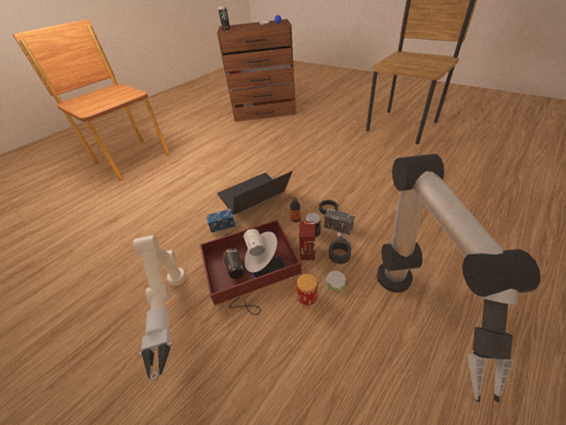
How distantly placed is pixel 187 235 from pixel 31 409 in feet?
2.78

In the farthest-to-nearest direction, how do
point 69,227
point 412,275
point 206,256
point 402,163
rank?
point 69,227 → point 206,256 → point 412,275 → point 402,163

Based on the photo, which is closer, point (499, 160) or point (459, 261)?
point (459, 261)

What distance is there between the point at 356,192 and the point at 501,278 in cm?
103.4

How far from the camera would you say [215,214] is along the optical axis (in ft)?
4.92

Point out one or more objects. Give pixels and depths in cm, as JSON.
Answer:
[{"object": "phone", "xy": [270, 267], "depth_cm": 130.0}, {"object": "bottle", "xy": [295, 210], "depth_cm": 145.9}, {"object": "box", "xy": [307, 240], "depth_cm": 123.0}]

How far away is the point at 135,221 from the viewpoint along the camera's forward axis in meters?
1.62

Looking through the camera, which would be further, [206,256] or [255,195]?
[255,195]

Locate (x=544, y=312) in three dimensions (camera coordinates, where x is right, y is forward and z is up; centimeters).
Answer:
(98.6, 106.5, -37.5)

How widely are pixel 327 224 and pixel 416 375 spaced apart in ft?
2.38

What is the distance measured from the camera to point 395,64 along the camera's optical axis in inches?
74.15

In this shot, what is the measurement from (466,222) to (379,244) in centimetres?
61.8

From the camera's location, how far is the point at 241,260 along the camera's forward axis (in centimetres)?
135.4

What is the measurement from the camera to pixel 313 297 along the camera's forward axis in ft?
3.69

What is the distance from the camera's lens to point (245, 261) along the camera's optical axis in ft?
4.42

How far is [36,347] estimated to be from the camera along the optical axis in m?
1.12

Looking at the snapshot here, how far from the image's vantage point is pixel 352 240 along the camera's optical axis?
4.574 feet

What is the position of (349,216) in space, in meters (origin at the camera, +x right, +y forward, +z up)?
(0.332, 1.402, -0.019)
